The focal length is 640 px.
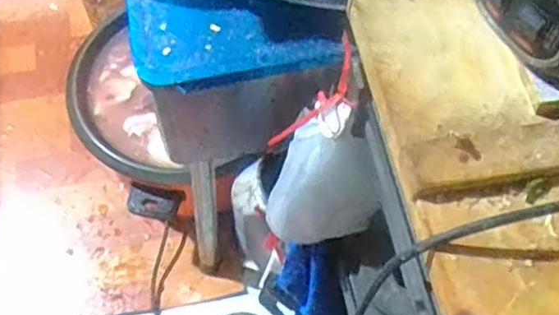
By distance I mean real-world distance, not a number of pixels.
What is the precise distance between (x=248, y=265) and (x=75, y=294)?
300 millimetres

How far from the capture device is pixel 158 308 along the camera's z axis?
109.6cm

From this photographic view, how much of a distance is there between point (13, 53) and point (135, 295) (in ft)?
1.70

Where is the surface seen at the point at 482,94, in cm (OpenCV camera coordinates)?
(15.0, -4.7, 47.4)

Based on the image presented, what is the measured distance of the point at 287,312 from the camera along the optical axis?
98.7 centimetres

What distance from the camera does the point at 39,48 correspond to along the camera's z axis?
1.23m

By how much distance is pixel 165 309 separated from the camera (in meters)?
1.08

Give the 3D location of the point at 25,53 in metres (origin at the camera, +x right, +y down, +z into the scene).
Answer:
(-0.484, -0.197, 1.224)

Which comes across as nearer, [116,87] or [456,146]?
[456,146]

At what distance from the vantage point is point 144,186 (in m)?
1.01

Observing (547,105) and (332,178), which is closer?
(547,105)

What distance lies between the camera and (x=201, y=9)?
657mm

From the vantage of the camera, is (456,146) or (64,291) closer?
(456,146)

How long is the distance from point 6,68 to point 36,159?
193 millimetres

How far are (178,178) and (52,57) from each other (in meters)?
0.42

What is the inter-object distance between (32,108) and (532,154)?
1.02 metres

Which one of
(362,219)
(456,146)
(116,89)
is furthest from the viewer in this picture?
(116,89)

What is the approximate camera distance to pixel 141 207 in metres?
1.02

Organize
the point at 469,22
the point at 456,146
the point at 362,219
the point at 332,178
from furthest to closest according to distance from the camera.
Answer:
the point at 362,219 → the point at 332,178 → the point at 469,22 → the point at 456,146

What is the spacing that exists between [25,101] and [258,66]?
0.76m

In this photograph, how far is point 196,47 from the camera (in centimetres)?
63.4

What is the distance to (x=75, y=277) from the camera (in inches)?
43.91

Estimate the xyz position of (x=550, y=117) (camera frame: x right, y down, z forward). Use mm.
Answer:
(194, -29, 461)
